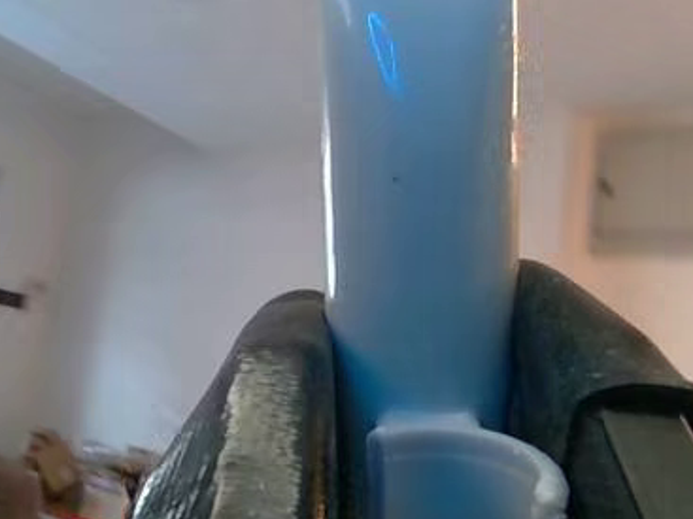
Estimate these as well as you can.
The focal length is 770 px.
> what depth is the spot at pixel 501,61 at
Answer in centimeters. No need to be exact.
I'd say 8cm.
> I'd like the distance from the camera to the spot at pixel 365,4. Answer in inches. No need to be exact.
3in or so.
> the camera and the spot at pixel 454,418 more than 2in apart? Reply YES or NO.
YES
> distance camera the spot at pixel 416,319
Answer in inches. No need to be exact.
Estimated at 3in.
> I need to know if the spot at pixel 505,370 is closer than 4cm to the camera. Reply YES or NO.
NO
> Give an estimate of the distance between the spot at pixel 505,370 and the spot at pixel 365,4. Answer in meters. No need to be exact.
I get 0.04m.
